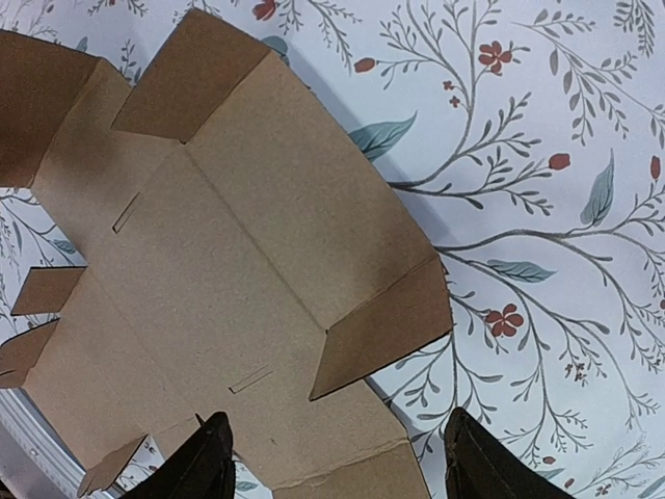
Robot, how far forward along the tool axis is the cardboard located at 260,274 from your fingertips?
A. 146 millimeters
B. 71 millimeters
Answer:
B. 71 millimeters
How far do I need to slide sideways to line up with the cardboard located at 260,274?
A. right 33 millimeters
B. left 33 millimeters
Answer:
B. left 33 millimeters
Relative to the claw's center line in the wrist camera, how far up or down is the cardboard located at 260,274? No need to be exact.
Answer:
up 12 millimeters
